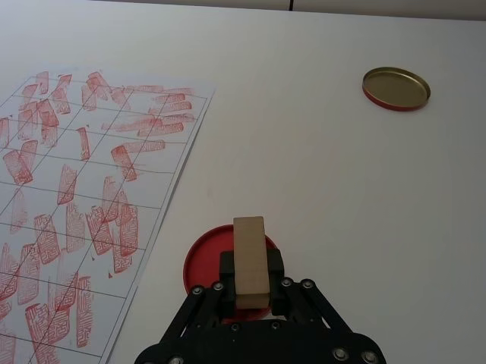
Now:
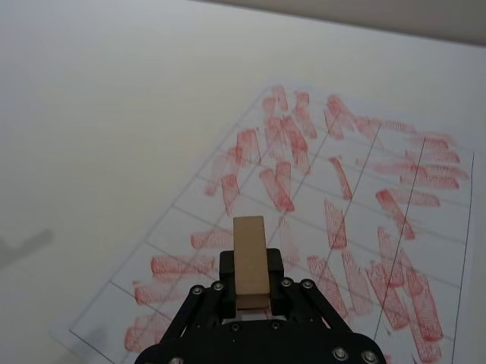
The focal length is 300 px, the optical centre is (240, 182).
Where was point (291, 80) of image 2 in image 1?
[58, 65]
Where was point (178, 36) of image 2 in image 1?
out of view
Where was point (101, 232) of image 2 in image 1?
out of view
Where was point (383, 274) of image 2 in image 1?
[100, 214]
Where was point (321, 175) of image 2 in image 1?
[65, 145]
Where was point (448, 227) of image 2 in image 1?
[167, 163]
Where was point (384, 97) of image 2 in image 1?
[142, 65]
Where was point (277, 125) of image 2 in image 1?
[32, 109]
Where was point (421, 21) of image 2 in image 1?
out of view
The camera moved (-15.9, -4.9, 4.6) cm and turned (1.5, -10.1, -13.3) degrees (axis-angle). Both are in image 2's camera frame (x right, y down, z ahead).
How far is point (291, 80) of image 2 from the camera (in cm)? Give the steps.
Same point in image 1: (58, 65)
Lens distortion: small
Without the rotation = (58, 65) rotated by (-1.5, 10.1, 13.3) degrees = (152, 53)
Disparity in x = 152 - 291 = -139 px
Pixels from centre = 152 - 240 = -88 px
Depth = (focal length × move right - pixels from centre × move ahead) / disparity = (300 × (-15.9) - (-88) × 4.6) / (-139) = (-4770 - (-404.8)) / (-139) = -4365.2 / (-139) = 31.4 cm
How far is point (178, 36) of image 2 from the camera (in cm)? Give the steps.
Same point in image 1: out of view, so can't triangulate
Estimated depth ≈ 36.6 cm
